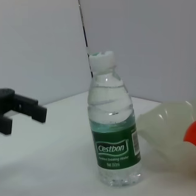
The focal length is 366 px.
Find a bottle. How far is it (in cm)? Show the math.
Pixel: (114, 131)
Edge pixels: (99, 52), (124, 185)
Size in pixels = sqrt((124 - 99)^2 + (185 - 52)^2) = 135 px
Actual size: about 17.7 cm
Depth = focal length * actual size / size in pixels = 366 * 17.7 / 135 = 48.0 cm
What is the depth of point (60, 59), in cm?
98.4
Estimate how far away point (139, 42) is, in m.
0.795
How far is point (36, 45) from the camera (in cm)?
94.8
